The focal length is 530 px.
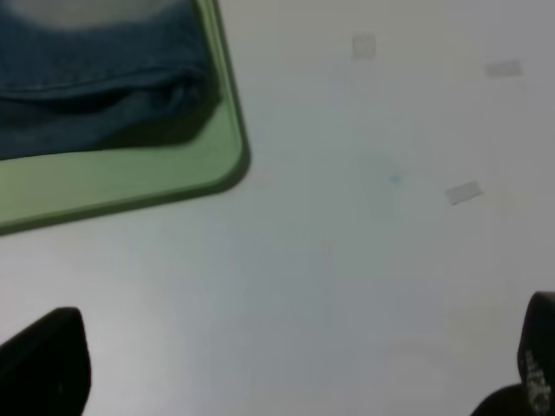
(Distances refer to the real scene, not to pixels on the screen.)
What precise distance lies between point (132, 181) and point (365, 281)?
19.2cm

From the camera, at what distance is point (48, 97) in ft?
1.369

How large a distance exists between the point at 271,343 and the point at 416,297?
4.16 inches

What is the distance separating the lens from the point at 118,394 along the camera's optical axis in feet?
1.130

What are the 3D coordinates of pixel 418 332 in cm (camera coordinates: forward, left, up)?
(35.9, -9.6, -8.6)

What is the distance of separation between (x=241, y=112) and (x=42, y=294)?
8.06 inches

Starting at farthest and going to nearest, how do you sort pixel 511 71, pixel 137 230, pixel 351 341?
pixel 511 71 > pixel 137 230 > pixel 351 341

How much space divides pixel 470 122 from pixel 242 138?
18.6 centimetres

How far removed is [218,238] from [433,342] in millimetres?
167

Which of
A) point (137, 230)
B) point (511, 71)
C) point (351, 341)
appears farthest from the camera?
point (511, 71)

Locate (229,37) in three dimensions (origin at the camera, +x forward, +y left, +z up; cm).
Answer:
(47.4, 4.3, 15.0)

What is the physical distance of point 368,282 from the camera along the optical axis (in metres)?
0.374

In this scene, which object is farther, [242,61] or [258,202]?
[242,61]

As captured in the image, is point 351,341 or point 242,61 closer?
point 351,341

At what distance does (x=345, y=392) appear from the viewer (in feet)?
1.125

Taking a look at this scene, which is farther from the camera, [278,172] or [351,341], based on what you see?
[278,172]

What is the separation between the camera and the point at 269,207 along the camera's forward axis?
0.401 meters

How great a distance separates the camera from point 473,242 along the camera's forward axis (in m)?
0.387

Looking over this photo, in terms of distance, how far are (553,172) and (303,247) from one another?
8.05 inches

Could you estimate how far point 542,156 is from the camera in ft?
1.372

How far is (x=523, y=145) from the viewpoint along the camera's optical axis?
42.3 cm

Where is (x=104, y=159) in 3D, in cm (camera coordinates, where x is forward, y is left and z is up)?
(41.8, 13.6, 3.6)

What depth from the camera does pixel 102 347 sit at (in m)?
0.358
